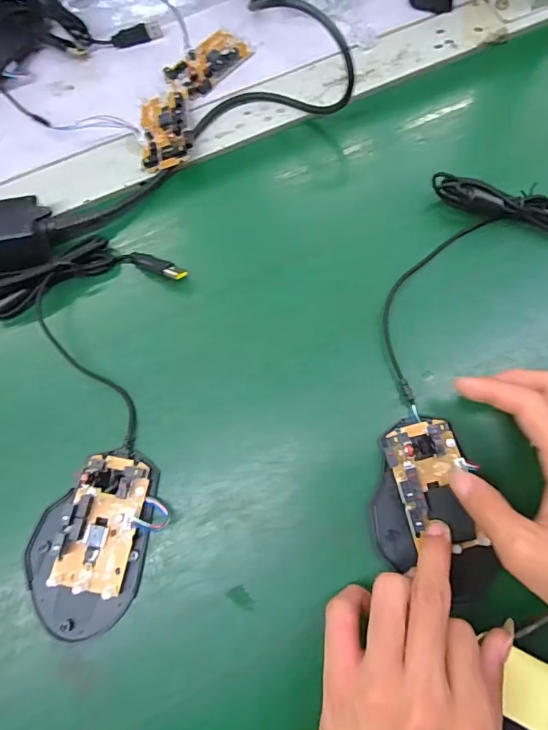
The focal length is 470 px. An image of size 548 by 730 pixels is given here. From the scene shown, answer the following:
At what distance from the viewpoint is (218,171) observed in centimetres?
42.0

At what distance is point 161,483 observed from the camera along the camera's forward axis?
324mm

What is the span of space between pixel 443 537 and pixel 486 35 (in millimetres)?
424

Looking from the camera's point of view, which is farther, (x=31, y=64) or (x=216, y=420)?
(x=31, y=64)

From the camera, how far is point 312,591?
307 mm

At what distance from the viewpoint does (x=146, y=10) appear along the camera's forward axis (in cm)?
42.3

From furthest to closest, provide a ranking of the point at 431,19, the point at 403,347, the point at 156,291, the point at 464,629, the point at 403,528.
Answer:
the point at 431,19 → the point at 156,291 → the point at 403,347 → the point at 403,528 → the point at 464,629

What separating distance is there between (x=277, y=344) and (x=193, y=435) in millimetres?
89

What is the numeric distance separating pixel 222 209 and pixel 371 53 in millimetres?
197

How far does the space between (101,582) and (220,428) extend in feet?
0.38

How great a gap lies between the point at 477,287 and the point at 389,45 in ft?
0.80

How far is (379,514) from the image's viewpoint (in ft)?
1.00

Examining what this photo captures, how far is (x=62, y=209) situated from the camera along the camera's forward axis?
0.38 metres

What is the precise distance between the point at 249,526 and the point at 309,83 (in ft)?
1.21

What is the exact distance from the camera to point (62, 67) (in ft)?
1.40

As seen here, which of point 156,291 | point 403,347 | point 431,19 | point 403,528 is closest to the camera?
point 403,528

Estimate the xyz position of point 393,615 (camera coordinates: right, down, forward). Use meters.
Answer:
(0.061, 0.126, 0.242)

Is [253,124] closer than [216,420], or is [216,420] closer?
[216,420]

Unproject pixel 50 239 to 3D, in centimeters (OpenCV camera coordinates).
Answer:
(-17.3, -9.8, 36.9)

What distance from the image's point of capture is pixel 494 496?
26.4 cm

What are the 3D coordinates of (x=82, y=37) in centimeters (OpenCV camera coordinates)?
(-17.4, -30.0, 41.9)

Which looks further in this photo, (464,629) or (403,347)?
(403,347)

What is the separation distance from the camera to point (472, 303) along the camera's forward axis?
13.18 inches
